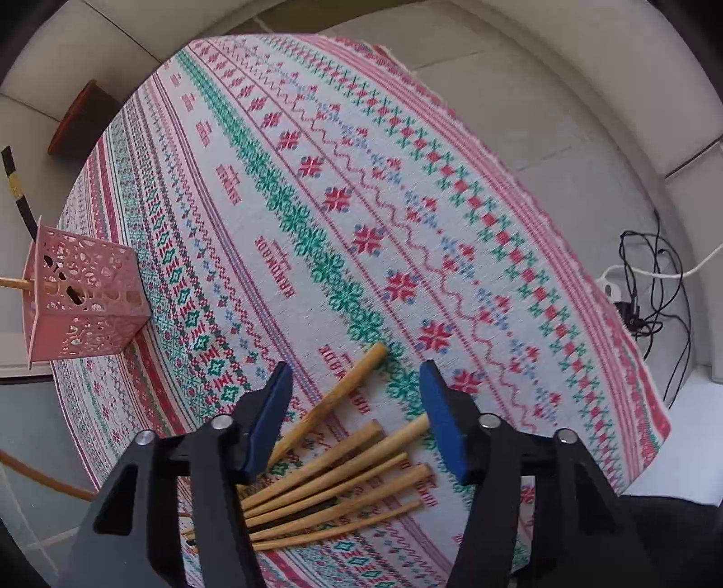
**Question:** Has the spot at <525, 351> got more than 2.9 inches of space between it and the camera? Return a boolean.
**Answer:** True

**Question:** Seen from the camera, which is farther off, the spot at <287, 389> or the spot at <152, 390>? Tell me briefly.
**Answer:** The spot at <152, 390> is the more distant one.

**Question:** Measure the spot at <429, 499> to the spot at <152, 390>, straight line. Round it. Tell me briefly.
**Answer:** About 8 inches apart.

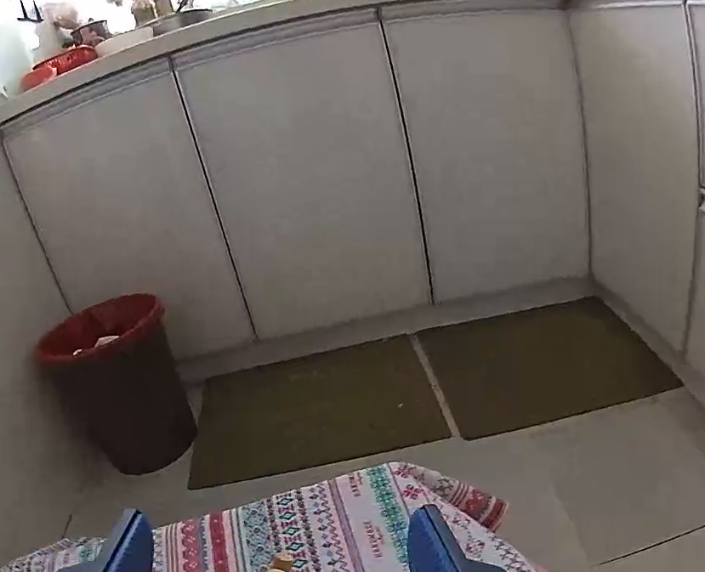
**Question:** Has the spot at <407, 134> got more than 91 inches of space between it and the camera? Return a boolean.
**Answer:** False

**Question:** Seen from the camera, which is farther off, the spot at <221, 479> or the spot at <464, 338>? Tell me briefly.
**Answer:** The spot at <464, 338> is the more distant one.

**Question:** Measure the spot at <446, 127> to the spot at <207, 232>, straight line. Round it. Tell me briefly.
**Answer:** About 21 inches apart.

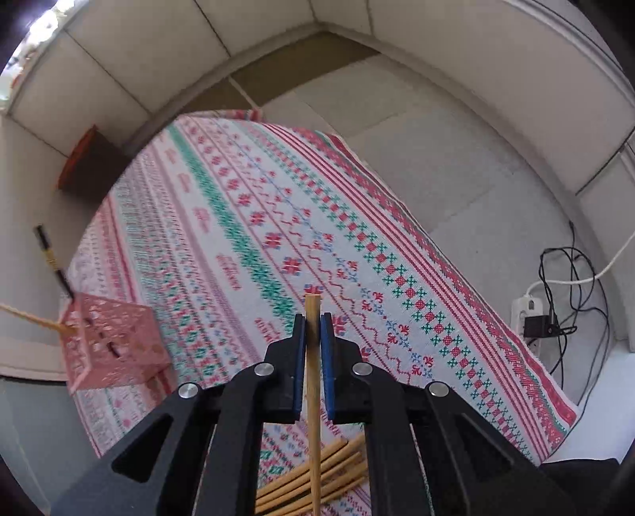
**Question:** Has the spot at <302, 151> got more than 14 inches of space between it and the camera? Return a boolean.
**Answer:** False

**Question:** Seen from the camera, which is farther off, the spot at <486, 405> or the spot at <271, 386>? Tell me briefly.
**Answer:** The spot at <486, 405> is the more distant one.

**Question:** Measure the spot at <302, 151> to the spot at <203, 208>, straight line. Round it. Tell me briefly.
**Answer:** About 5 inches apart.

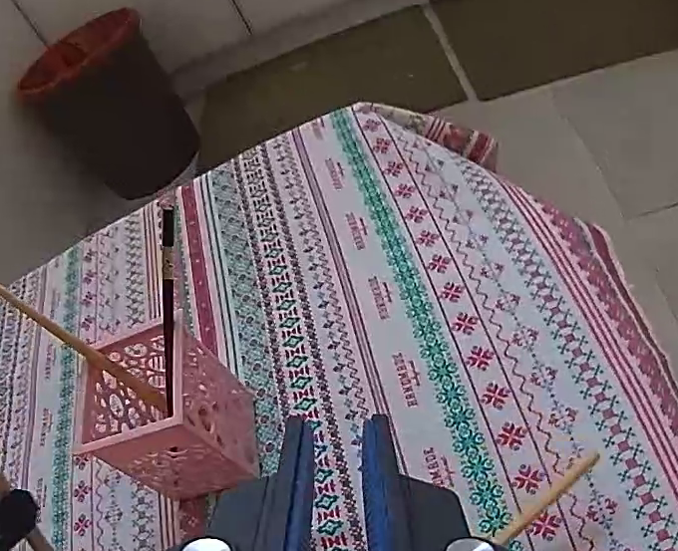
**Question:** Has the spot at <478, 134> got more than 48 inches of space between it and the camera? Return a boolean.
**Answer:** False

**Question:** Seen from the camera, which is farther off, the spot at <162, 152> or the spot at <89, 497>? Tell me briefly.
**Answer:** The spot at <162, 152> is the more distant one.

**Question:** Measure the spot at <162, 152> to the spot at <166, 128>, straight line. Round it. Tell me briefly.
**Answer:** About 2 inches apart.

